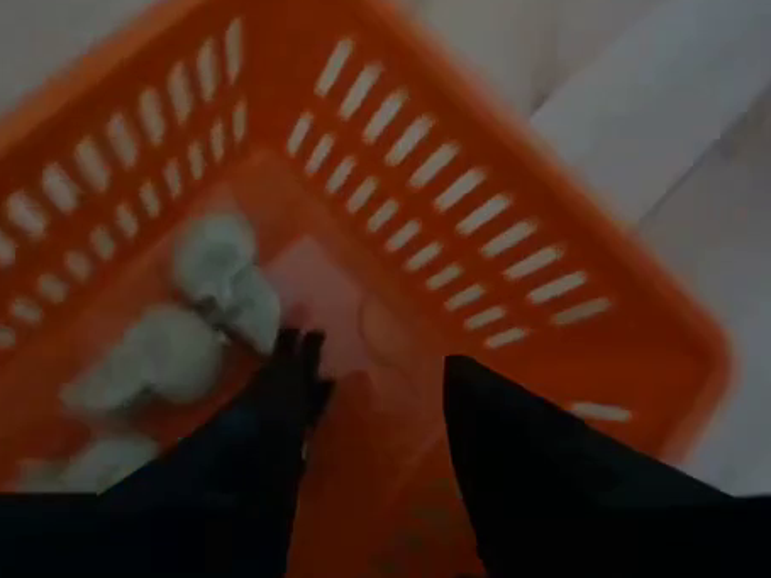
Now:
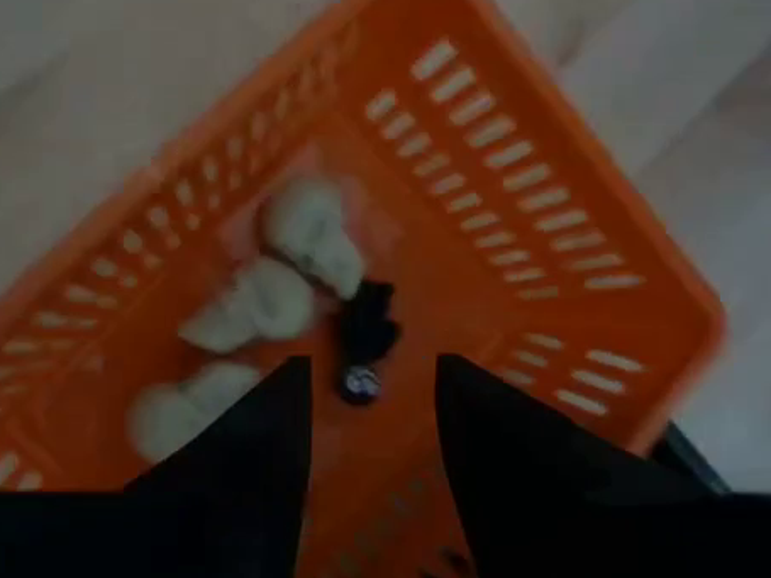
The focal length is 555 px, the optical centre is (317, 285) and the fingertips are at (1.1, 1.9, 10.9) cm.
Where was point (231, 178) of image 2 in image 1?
[121, 215]
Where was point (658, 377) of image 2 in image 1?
[656, 424]
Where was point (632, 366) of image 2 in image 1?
[625, 416]
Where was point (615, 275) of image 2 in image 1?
[584, 310]
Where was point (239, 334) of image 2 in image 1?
[133, 397]
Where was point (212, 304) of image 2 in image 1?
[100, 362]
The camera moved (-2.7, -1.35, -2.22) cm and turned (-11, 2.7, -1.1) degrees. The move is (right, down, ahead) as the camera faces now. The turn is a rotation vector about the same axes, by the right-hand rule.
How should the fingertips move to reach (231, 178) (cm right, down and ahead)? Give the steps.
In image 1: (121, 215)
Lens distortion: small
With the camera's turn undone = (121, 215) rotated by (11, -2.7, 1.1) degrees = (84, 96)
Disparity in x = 84 - 231 = -147 px
Pixels from centre = 84 - 317 = -233 px
Depth = (focal length * move right - pixels from centre * move ahead) / disparity = (555 * (-2.7) - (-233) * (-2.22)) / (-147) = (-1498.5 - 517.26) / (-147) = -2015.76 / (-147) = 13.7 cm
Right of the camera = (x - centre x) * depth / focal length = (231 - 317) * 13.7 / 555 = -2.1 cm
Down from the camera = (y - centre y) * depth / focal length = (178 - 285) * 13.7 / 555 = -2.6 cm
Offset = (right, down, depth) - fingertips = (-2.1, -2.6, 13.7) - (1.1, 1.9, 10.9) = (-3.2, -4.5, 2.8) cm
Would closing now pinch that exact spot? no
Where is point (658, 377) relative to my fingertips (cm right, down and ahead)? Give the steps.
In image 1: (656, 424)
Lens distortion: small
With the camera's turn undone = (656, 424) rotated by (11, -2.7, 1.1) degrees = (610, 318)
Disparity in y = 318 - 377 = -59 px
Pixels from centre = 318 - 285 = 33 px
Depth = (focal length * move down - pixels from centre * move ahead) / disparity = (555 * (-1.35) - 33 * (-2.22)) / (-59) = (-749.25 - (-73.26)) / (-59) = -675.99 / (-59) = 11.5 cm
Right of the camera = (x - centre x) * depth / focal length = (658 - 317) * 11.5 / 555 = 7.1 cm
Down from the camera = (y - centre y) * depth / focal length = (377 - 285) * 11.5 / 555 = 1.9 cm
Offset = (right, down, depth) - fingertips = (7.1, 1.9, 11.5) - (1.1, 1.9, 10.9) = (6.0, 0.0, 0.6) cm
Would closing now pinch that exact spot? no
